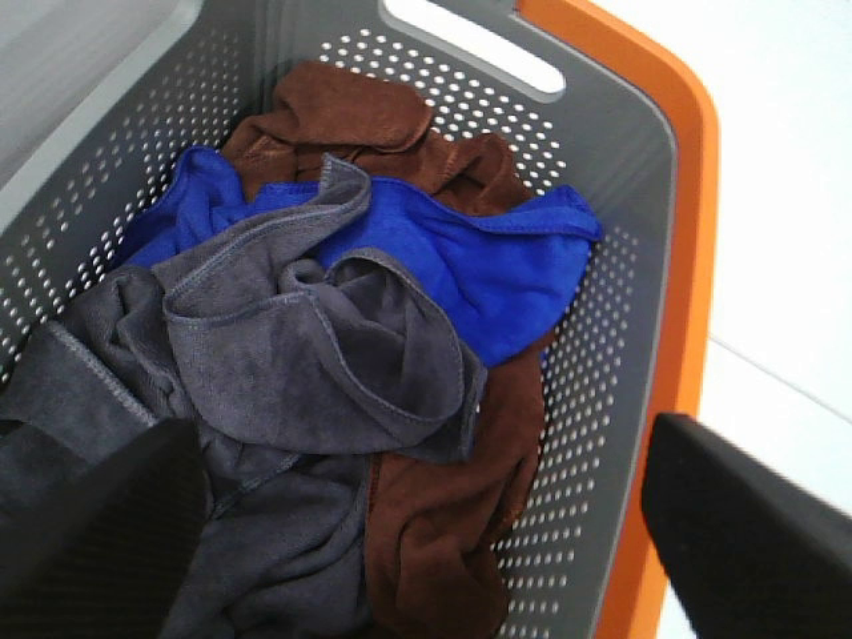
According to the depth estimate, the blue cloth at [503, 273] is 40 cm from the camera.
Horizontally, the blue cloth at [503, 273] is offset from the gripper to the right.
